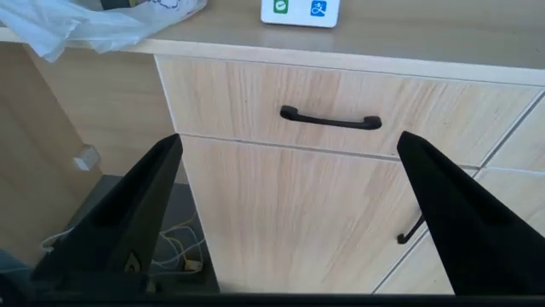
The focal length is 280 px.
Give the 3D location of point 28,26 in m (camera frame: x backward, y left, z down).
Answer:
(-0.286, 0.252, -0.133)

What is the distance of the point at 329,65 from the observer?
0.324 m

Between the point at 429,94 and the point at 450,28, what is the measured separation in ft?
0.350

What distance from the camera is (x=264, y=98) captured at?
1.220ft

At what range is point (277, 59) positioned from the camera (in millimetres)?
325

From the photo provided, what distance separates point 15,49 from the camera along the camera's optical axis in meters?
0.867

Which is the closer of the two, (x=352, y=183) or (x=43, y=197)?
(x=352, y=183)

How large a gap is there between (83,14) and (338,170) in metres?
0.387

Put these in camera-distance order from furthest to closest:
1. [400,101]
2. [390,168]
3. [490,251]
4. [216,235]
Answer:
[216,235] > [390,168] > [400,101] > [490,251]

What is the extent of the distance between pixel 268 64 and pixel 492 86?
27.1 cm

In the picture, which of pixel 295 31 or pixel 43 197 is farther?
pixel 43 197

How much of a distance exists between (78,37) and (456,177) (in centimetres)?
34.0

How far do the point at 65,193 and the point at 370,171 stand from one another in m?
1.217

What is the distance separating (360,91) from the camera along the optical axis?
350 mm

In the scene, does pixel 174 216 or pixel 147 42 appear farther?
pixel 174 216

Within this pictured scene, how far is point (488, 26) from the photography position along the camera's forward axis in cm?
37.8

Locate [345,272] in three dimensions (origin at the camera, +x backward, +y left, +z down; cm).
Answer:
(-68.8, -18.6, 29.6)

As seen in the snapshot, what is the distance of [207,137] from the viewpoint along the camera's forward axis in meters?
0.443

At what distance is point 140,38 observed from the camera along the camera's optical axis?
0.302 metres

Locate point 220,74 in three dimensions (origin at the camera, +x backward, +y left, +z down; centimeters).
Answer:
(-34.9, 6.4, -10.0)

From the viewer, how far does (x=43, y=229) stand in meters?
1.059

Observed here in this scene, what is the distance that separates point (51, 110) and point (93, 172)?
348 mm

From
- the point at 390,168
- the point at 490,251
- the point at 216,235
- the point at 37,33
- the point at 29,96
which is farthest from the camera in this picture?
the point at 29,96
